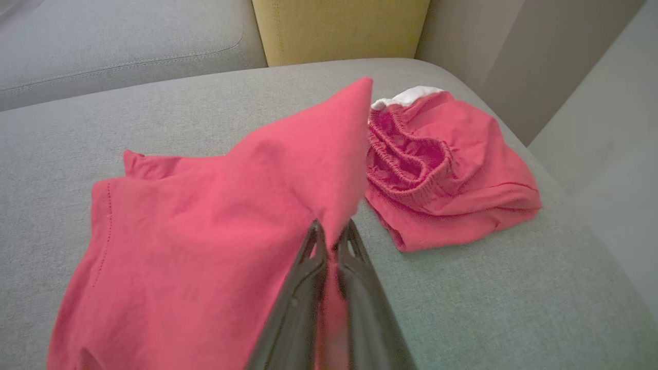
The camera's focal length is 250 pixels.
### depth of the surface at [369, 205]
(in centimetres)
Looks like 22 centimetres.

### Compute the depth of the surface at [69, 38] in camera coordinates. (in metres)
It's 0.45 metres away.

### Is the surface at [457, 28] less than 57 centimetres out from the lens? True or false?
True.

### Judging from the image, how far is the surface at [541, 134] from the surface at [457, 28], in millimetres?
Close to 381 millimetres.

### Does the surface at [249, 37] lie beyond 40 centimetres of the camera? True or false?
True.

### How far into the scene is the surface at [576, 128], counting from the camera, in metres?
0.53 metres, roughly.

